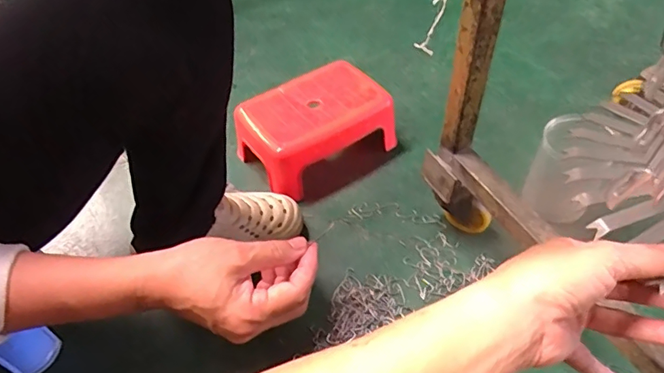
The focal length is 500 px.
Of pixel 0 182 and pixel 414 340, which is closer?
pixel 414 340

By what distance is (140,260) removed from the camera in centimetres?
33.6

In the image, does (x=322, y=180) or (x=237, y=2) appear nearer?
(x=322, y=180)

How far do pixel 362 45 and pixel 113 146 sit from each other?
29.32 inches

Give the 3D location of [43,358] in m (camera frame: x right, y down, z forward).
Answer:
(-0.376, 0.224, 0.646)

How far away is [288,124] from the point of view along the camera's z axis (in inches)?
30.97

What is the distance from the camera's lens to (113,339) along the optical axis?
692 millimetres

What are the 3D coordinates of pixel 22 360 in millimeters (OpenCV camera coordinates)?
(-392, 220, 629)

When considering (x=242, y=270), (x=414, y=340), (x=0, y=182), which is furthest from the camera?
(x=0, y=182)

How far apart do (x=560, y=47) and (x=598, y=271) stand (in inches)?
39.75

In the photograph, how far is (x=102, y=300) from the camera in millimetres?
328

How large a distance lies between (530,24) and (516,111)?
1.158ft

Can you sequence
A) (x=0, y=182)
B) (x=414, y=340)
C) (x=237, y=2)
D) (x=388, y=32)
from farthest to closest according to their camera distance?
1. (x=237, y=2)
2. (x=388, y=32)
3. (x=0, y=182)
4. (x=414, y=340)

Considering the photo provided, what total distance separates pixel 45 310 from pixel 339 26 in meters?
1.033

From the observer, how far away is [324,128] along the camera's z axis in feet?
2.557

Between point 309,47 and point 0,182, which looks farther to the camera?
point 309,47

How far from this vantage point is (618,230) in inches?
11.87

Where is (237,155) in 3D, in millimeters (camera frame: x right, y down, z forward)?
(-170, -55, 887)

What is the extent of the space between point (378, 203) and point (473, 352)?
0.562 metres

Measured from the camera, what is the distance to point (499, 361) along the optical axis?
0.247m

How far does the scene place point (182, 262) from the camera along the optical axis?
33.4 centimetres

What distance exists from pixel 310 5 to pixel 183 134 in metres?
0.866

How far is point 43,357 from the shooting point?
25.39 inches
